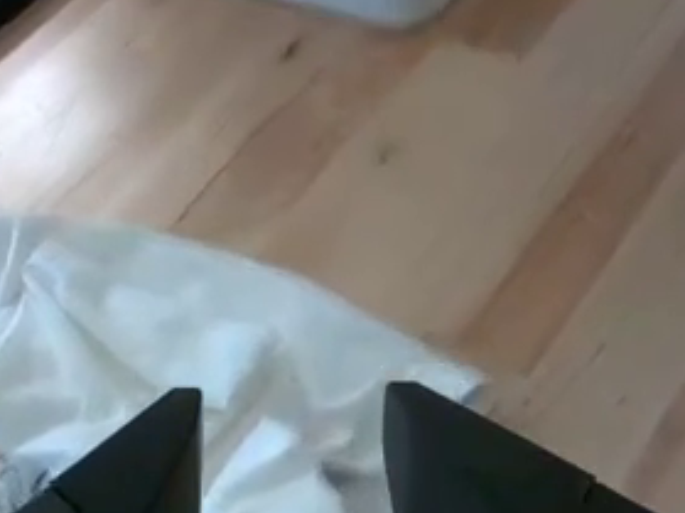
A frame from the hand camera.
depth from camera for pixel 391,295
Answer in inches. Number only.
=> 13.7
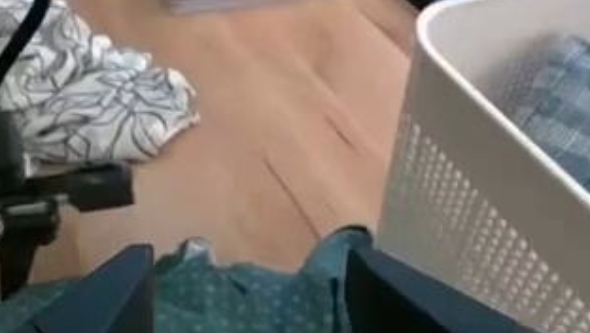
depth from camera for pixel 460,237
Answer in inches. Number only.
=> 7.7
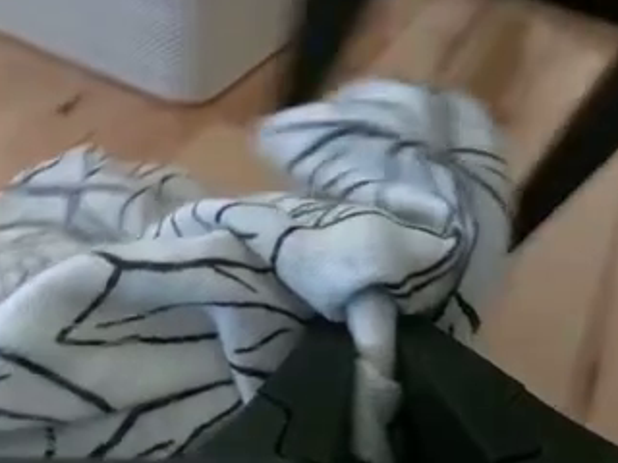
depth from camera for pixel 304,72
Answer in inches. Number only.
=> 6.4
